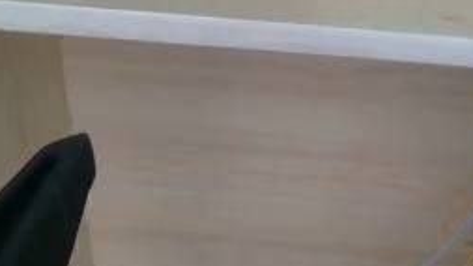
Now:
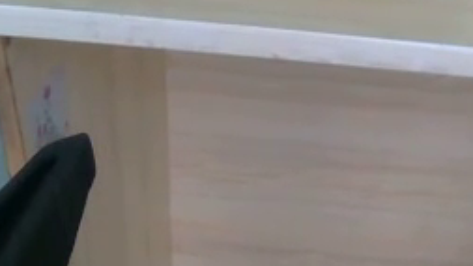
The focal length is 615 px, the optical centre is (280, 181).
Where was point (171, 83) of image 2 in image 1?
[67, 70]
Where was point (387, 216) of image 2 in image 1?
[294, 201]
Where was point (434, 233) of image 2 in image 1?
[343, 218]
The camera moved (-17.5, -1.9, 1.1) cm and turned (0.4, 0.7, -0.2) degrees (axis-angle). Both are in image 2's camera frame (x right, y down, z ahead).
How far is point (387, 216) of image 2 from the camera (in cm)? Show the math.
Match in image 1: (294, 201)
Lens distortion: small
Corrected for the turn = (294, 201) rotated by (-0.4, -0.7, 0.2) degrees = (286, 205)
Shift in x = 286 - 387 = -101 px
Pixels from centre = 286 - 280 = 6 px
Depth = (focal length * move right - pixels from centre * move ahead) / shift = (615 * (-17.5) - 6 * 1.1) / (-101) = (-10762.5 - 6.6) / (-101) = -10769.1 / (-101) = 106.6 cm
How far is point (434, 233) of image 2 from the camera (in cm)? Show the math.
Match in image 1: (343, 218)
Lens distortion: small
Corrected for the turn = (343, 218) rotated by (-0.4, -0.7, 0.2) degrees = (335, 222)
Shift in x = 335 - 434 = -99 px
Pixels from centre = 335 - 280 = 55 px
Depth = (focal length * move right - pixels from centre * move ahead) / shift = (615 * (-17.5) - 55 * 1.1) / (-99) = (-10762.5 - 60.5) / (-99) = -10823 / (-99) = 109.3 cm
